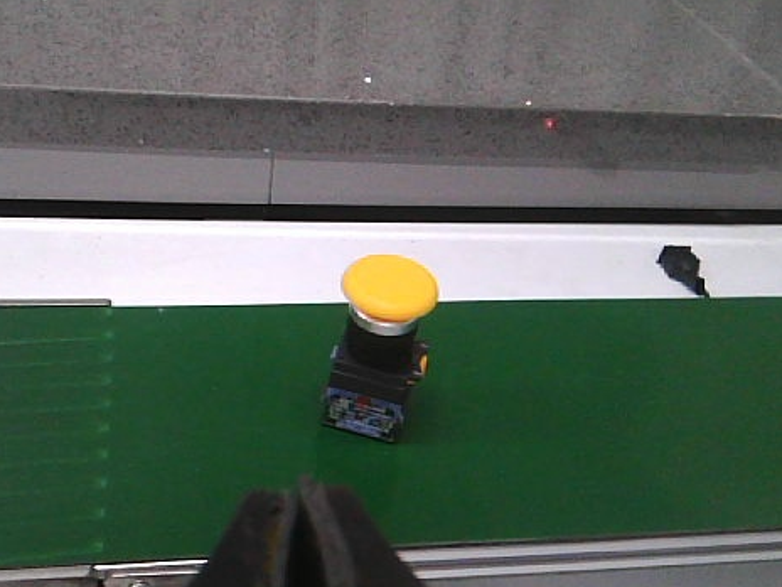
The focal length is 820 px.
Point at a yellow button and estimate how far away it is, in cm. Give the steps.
Pixel: (388, 287)
Endpoints: (342, 288), (437, 288)
Size in pixels = 437 - 342 = 95 px
True size ≈ 3.6 cm
Depth = focal length · true size / size in pixels = 820 · 3.6 / 95 = 31.1 cm
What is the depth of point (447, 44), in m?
0.62
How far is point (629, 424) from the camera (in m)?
0.38
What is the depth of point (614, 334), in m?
0.43
